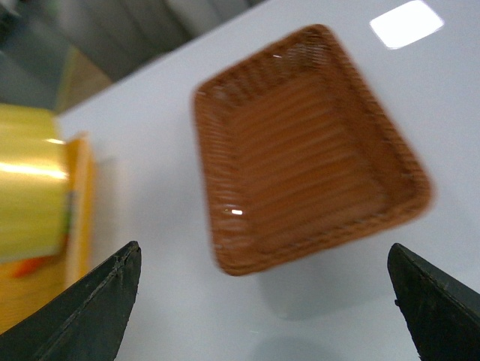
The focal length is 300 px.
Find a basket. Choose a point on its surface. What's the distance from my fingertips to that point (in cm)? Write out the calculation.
Where the fingertips would meet: pixel (263, 251), depth: about 10.0 cm
Basket: pixel (300, 158), depth: about 42.1 cm
Forward = object depth - fingertip depth = 42.1 - 10.0 = 32.1 cm
Right of the fingertips: about 7.7 cm
Down from the fingertips: about -5.9 cm
Distance = sqrt(forward^2 + right^2 + down^2) = sqrt(32.1^2 + 7.7^2 + (-5.9)^2) = 33.5 cm
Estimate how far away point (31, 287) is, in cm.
51.9
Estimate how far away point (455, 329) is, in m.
0.071
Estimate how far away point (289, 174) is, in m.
0.415
